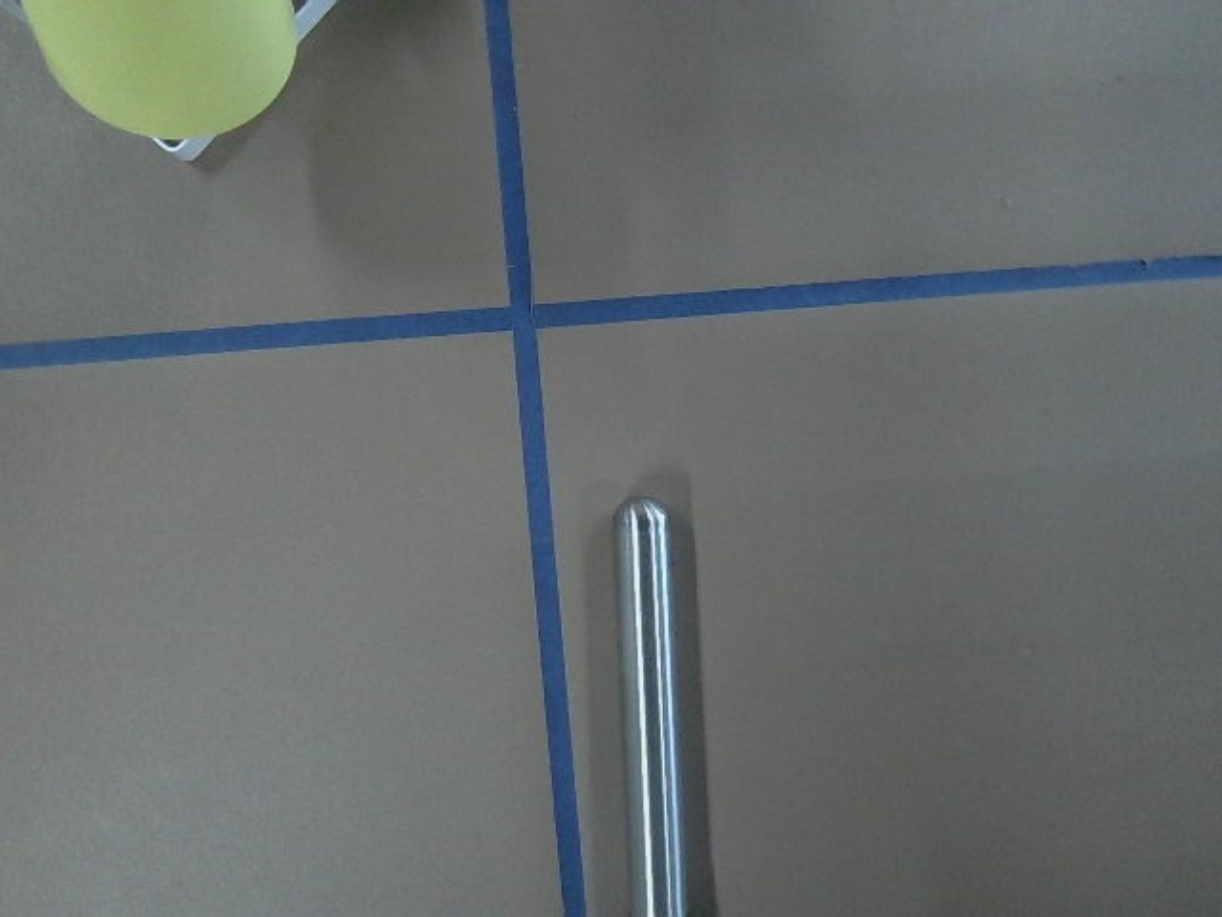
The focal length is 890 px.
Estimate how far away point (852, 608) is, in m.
0.38
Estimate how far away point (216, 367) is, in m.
0.36
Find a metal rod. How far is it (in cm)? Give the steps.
Position in the image: (642, 526)
Edges: (624, 709), (676, 707)
Apparent size = sqrt((676 - 624)^2 + (709 - 707)^2) = 52 px
Actual size ≈ 2.1 cm
Distance from the camera = focal length * actual size / apparent size = 890 * 2.1 / 52 = 35.9 cm
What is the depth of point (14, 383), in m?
0.36
